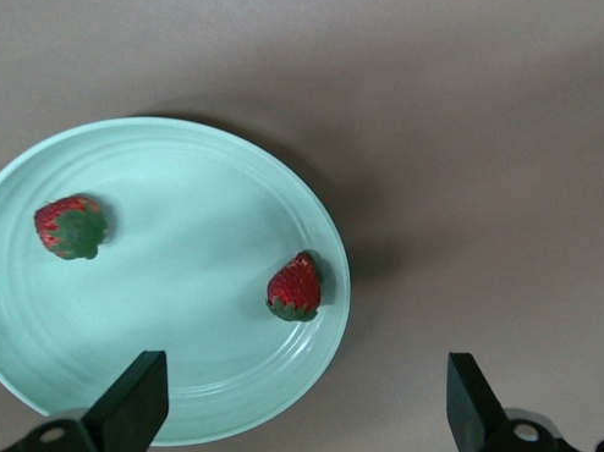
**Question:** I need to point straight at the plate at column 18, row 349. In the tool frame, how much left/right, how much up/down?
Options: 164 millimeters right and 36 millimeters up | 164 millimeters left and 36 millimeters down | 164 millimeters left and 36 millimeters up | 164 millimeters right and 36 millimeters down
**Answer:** 164 millimeters left and 36 millimeters down

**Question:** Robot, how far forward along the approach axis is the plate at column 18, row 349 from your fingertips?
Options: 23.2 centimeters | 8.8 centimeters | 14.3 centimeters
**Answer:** 8.8 centimeters

